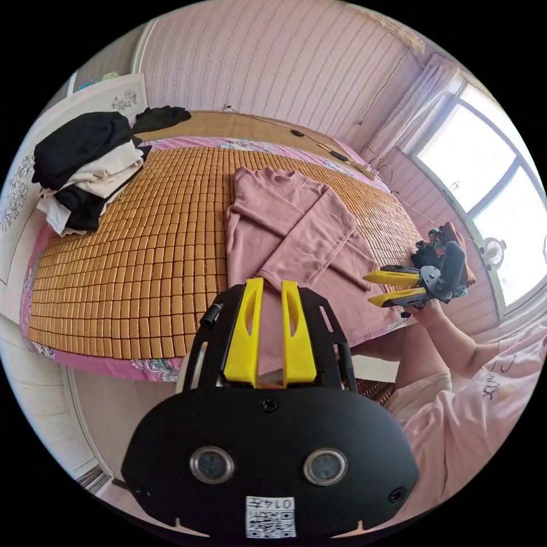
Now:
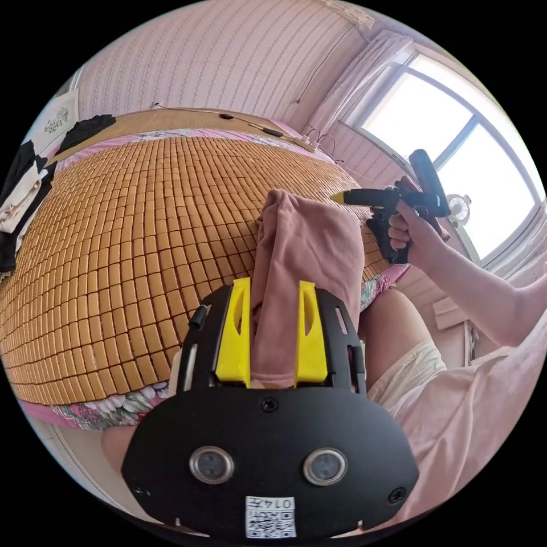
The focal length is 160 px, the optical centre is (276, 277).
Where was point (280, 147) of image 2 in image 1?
[346, 174]
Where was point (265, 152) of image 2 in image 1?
[336, 180]
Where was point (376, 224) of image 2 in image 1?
[419, 260]
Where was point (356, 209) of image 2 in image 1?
[404, 243]
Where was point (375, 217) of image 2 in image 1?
[418, 253]
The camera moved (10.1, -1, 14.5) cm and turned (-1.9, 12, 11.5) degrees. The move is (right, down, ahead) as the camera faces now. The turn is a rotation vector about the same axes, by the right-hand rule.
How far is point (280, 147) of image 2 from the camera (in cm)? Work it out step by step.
In image 1: (346, 174)
Lens distortion: too large to triangulate
Depth by eye ≈ 69.6 cm
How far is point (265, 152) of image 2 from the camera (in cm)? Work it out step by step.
In image 1: (336, 180)
Lens distortion: too large to triangulate
Depth by eye ≈ 59.4 cm
